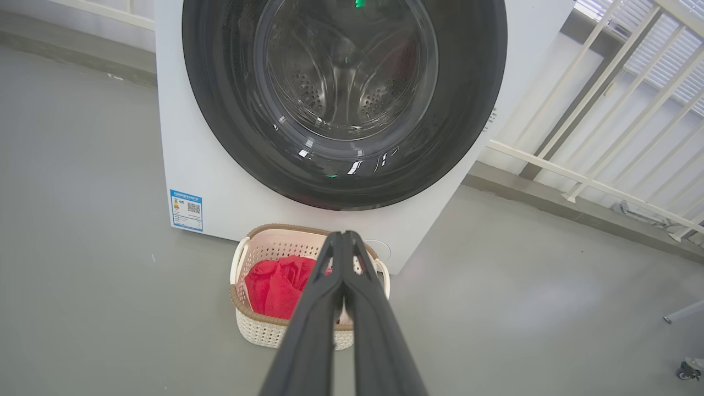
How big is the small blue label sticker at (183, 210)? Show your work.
Physical size ≈ 7.2 cm
Endpoints: (171, 211), (202, 210)
Size in the image = √((202 - 171)² + (211 - 210)²) = 31 px
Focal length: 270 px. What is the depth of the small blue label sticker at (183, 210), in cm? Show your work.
Distance from the camera = focal length × physical size / size in the image = 270 × 7.2 / 31 = 62.7 cm
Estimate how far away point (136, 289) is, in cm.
51.3
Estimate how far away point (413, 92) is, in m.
0.458
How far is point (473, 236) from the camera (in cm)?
103.6
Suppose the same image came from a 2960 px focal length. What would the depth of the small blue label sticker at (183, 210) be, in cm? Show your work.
Distance from the camera = focal length × physical size / size in the image = 2960 × 7.2 / 31 = 687.5 cm
